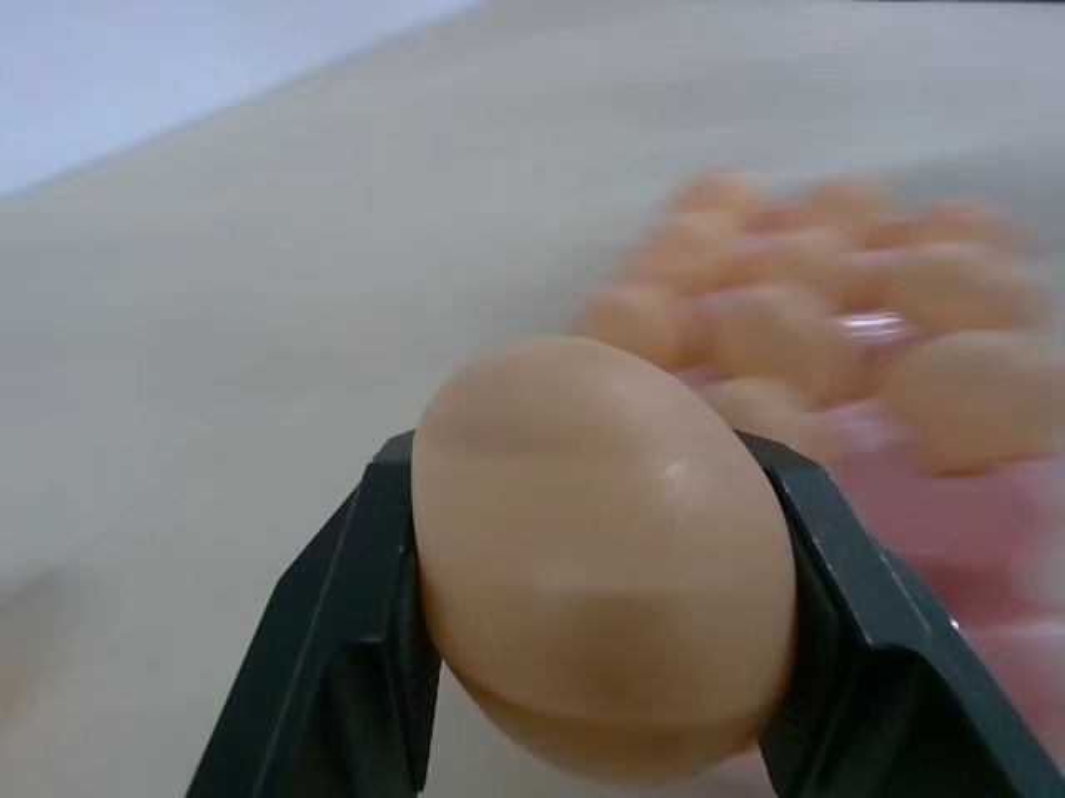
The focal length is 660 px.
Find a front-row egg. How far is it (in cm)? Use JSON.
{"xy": [604, 549], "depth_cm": 6.1}
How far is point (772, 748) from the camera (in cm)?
6.8
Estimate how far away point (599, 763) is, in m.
0.062
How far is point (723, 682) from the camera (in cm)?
6.0
